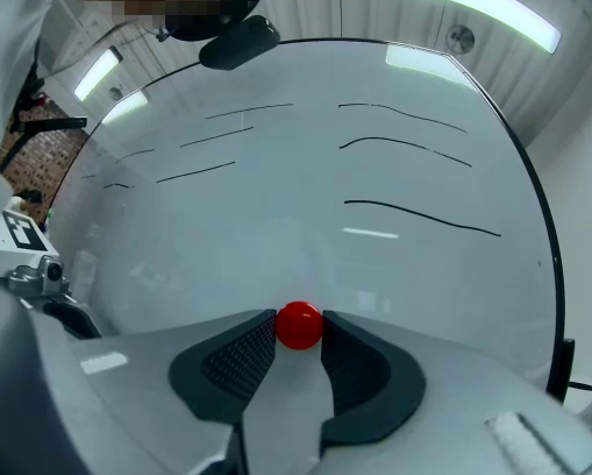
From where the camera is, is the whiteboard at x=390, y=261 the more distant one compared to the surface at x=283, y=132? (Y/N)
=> N
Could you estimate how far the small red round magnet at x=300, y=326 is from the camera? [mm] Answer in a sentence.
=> From where the picture was taken, the small red round magnet at x=300, y=326 is about 102 millimeters away.
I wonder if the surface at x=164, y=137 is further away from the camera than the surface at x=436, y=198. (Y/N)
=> Y
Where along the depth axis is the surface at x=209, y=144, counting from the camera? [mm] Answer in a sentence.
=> The z-distance from the camera to the surface at x=209, y=144 is 162 millimeters.
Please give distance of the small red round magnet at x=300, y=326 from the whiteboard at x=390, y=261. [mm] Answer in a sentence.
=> Measured in 3D, the distance from the small red round magnet at x=300, y=326 to the whiteboard at x=390, y=261 is 68 millimeters.
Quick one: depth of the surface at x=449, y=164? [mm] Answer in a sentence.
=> The range from the camera to the surface at x=449, y=164 is 113 millimeters.
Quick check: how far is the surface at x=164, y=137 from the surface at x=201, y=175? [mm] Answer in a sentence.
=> Going straight from the surface at x=164, y=137 to the surface at x=201, y=175 covers 127 millimeters.
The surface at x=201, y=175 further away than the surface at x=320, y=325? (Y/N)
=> Y
